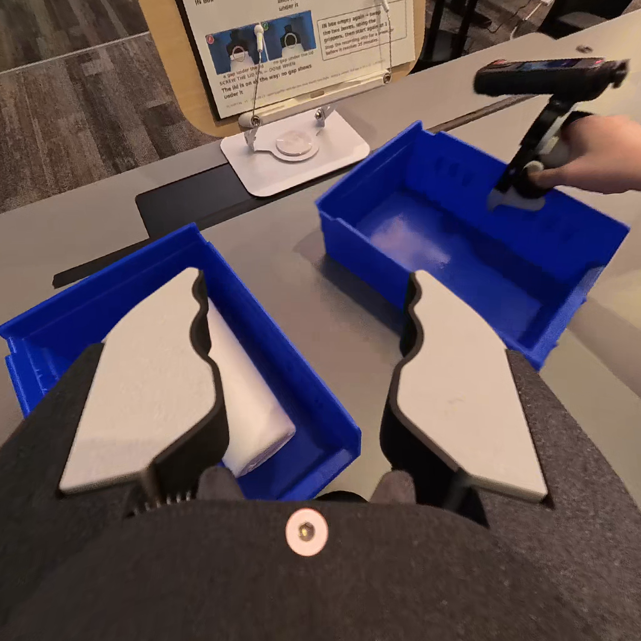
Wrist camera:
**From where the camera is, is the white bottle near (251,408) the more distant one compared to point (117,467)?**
Yep

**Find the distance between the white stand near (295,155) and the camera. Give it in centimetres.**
Approx. 55.2 centimetres

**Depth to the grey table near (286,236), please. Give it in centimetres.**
Approx. 49.5 centimetres

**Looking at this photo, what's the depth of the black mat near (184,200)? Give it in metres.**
Approx. 0.520 metres

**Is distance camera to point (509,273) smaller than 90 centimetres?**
Yep

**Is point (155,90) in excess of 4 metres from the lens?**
Nope

